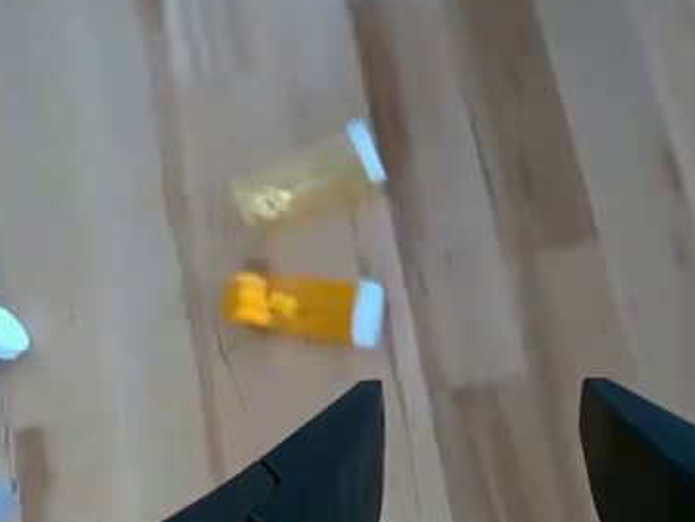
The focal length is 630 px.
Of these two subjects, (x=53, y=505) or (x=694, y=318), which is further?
(x=53, y=505)

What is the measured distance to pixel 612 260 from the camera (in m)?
0.261

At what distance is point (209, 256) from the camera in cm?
29.0

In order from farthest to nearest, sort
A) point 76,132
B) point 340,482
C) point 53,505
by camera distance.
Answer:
point 76,132
point 53,505
point 340,482

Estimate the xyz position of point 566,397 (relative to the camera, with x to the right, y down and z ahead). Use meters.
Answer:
(0.092, 0.057, 0.251)

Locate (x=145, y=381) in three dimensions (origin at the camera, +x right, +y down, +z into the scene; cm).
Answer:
(-8.5, 5.2, 28.0)

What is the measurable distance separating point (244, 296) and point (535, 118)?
152 millimetres

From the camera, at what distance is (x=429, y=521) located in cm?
24.8

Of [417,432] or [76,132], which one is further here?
[76,132]

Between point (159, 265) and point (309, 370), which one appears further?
point (159, 265)

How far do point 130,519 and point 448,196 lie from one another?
0.629ft

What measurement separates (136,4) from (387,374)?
218 mm

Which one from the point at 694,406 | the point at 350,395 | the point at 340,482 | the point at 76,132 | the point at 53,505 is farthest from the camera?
the point at 76,132

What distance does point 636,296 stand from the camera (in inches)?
10.07

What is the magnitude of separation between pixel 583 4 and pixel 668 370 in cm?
17.6

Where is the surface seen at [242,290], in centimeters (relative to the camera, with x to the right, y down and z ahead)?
(-4.2, 1.3, 26.8)

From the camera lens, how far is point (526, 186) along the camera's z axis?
0.276 meters

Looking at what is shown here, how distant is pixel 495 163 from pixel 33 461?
0.237 metres

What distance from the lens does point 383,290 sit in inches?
10.73

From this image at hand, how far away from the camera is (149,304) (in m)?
0.289

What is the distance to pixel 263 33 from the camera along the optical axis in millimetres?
314

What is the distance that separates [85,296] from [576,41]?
0.828 ft

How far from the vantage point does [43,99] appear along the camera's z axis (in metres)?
0.323
